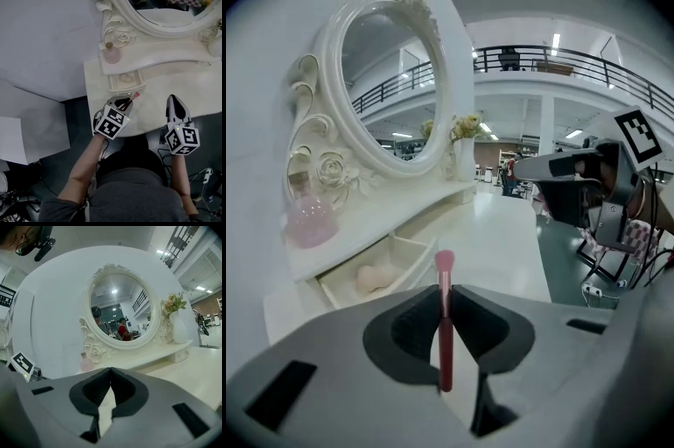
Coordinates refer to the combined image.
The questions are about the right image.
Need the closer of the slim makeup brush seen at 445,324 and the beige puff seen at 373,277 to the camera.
The slim makeup brush
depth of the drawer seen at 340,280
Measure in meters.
0.146 meters
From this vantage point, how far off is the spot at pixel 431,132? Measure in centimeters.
50.6 centimeters
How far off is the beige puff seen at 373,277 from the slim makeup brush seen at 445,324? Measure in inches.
5.3 inches
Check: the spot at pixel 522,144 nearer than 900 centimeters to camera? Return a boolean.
True
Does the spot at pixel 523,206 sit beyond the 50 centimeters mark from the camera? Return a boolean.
True
